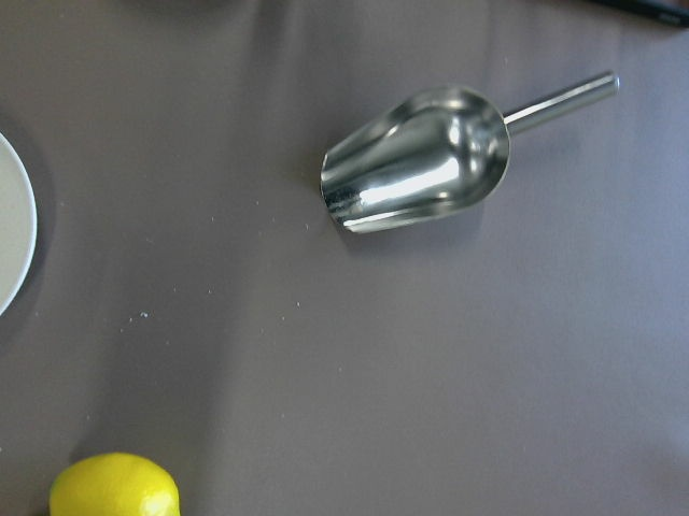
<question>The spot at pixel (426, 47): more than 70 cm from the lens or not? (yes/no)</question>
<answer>no</answer>
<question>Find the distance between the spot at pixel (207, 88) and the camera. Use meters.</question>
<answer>It's 0.405 m away.</answer>
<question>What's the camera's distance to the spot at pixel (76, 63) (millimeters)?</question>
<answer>Estimated at 397 mm.</answer>
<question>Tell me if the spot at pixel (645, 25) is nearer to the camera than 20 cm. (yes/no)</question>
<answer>no</answer>
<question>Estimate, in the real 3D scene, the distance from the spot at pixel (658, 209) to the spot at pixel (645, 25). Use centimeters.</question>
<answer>The distance is about 16.9 cm.</answer>
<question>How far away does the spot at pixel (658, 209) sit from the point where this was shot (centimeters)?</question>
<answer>The camera is 43.3 cm from the spot at pixel (658, 209).</answer>
